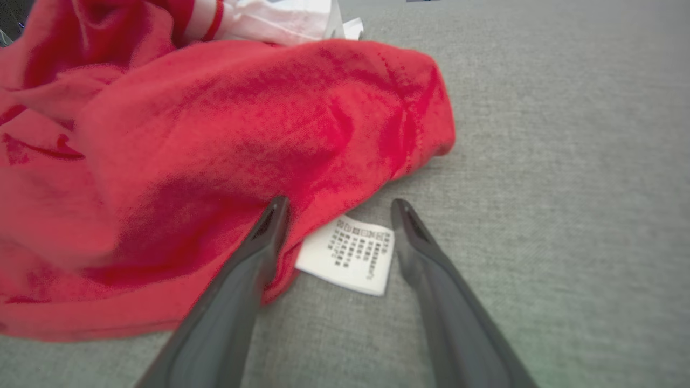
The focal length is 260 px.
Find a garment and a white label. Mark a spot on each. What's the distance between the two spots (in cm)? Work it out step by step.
Garment: at (161, 132), depth ≈ 8.6 cm
White label: at (346, 252), depth ≈ 9.0 cm
Offset in the image plane ≈ 7.4 cm
Depth offset = 9.0 − 8.6 = 0.4 cm
Total distance = √(offset in the image plane² + depth offset²) = √(7.4² + 0.4²) = 7.4 cm
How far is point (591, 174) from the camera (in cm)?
9.3
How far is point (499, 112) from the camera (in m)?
0.118
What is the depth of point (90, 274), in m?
0.094
